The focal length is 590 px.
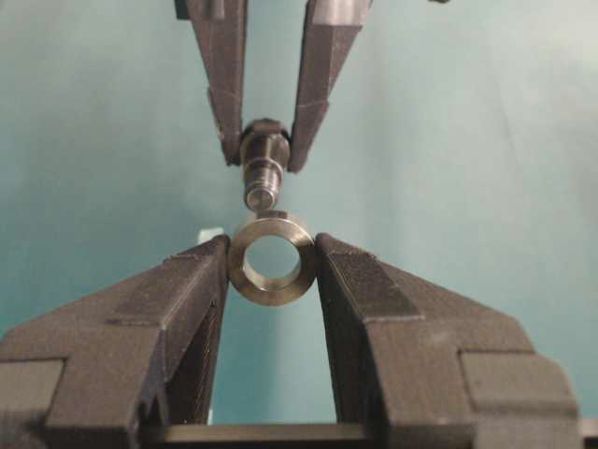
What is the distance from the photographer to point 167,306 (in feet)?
0.298

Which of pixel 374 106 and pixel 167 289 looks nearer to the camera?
pixel 167 289

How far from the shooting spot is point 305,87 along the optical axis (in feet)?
0.537

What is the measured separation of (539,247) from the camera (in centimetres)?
27.7

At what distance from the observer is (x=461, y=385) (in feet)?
0.228

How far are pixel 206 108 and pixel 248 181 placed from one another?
143 millimetres

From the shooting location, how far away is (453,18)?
355 millimetres

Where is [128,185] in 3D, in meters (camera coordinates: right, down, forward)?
(-0.070, -0.015, 0.260)

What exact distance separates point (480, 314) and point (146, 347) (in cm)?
4.7

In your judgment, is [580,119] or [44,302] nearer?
[44,302]

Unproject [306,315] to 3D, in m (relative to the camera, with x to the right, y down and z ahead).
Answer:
(0.007, 0.039, 0.242)

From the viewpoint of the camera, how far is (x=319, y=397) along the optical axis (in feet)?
0.742

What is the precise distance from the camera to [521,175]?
0.978 feet

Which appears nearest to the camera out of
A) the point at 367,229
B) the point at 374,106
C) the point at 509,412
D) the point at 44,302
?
the point at 509,412

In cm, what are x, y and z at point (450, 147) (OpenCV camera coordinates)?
(8.2, -3.7, 30.0)

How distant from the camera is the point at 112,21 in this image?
1.016ft

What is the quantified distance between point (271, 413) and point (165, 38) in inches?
7.73

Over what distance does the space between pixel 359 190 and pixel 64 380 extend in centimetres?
21.8

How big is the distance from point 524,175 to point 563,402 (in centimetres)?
25.1

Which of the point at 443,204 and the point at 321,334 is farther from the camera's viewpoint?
the point at 443,204

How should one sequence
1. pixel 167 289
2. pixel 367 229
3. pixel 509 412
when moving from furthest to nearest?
pixel 367 229 > pixel 167 289 > pixel 509 412

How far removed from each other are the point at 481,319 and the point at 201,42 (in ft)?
0.356

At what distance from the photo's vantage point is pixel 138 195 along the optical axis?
0.846 ft
